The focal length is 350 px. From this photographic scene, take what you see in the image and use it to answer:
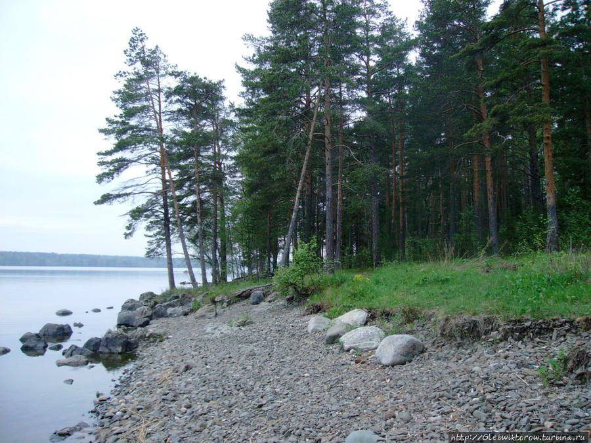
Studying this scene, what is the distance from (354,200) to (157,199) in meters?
12.5

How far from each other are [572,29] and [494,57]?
5305 millimetres

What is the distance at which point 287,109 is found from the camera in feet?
51.2

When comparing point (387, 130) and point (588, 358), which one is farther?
point (387, 130)

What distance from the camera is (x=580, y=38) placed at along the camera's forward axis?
48.0 ft

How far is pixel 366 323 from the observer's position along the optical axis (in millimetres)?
7012

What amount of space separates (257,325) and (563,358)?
24.9ft

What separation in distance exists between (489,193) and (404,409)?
13.9 meters

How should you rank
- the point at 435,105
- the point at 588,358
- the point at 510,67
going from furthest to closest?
the point at 435,105, the point at 510,67, the point at 588,358

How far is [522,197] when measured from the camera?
2467 cm

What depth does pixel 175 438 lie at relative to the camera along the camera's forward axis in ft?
15.3

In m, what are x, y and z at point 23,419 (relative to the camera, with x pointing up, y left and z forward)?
(-3.79, 5.21, 6.66)

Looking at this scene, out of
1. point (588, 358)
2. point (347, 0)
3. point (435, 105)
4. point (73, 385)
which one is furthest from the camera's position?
point (435, 105)

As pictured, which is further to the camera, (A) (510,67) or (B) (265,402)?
(A) (510,67)

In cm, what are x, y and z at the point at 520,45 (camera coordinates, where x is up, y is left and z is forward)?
(551, -704, 1088)

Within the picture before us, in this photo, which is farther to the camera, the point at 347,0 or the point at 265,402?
the point at 347,0

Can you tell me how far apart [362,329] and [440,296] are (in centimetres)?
175

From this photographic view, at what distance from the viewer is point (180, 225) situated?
69.0 feet

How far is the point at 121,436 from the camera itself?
516 cm

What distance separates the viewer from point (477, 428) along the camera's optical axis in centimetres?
324

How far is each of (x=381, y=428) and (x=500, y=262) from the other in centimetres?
771

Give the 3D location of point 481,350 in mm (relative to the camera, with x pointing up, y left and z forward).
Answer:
(-1732, -2484, 4656)

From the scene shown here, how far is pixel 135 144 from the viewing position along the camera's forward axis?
20031 mm
